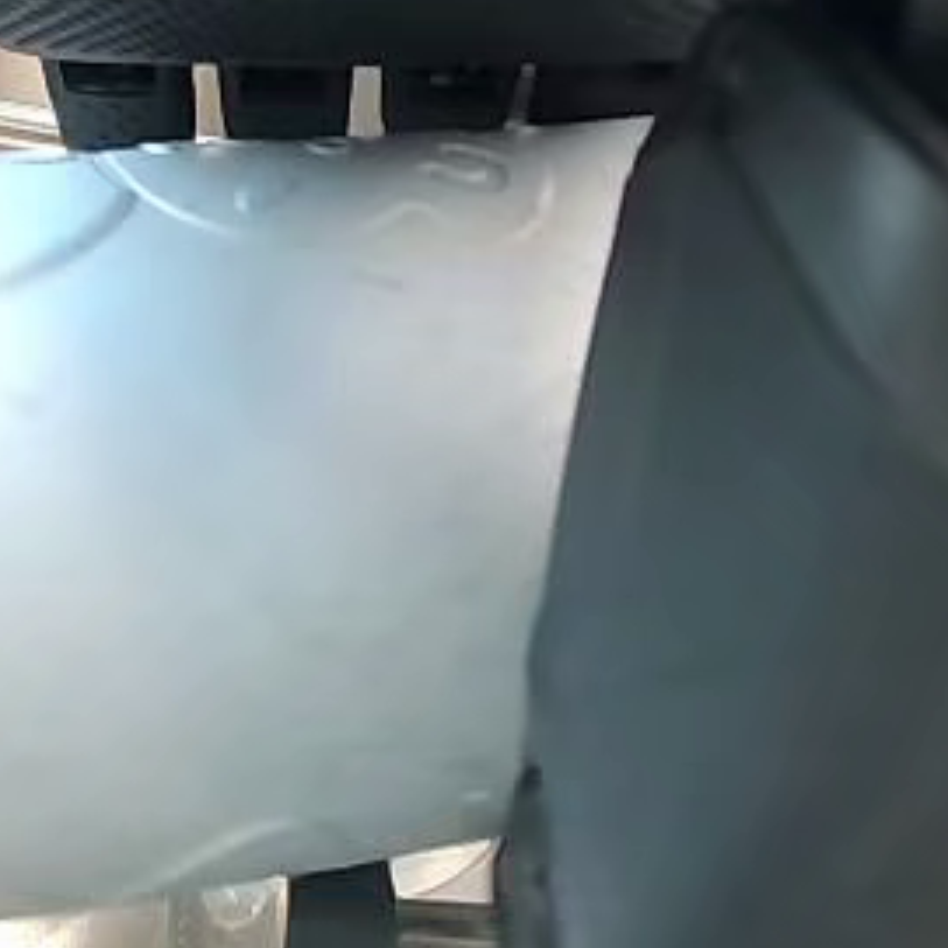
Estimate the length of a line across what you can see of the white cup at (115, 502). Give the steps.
Real size: about 6.1 cm
Edge pixels: (92, 156), (143, 896)
Size in pixels = sqrt((143 - 92)^2 + (896 - 156)^2) = 742 px
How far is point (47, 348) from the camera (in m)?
0.078
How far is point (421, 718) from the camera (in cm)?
7.7
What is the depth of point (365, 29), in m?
0.074
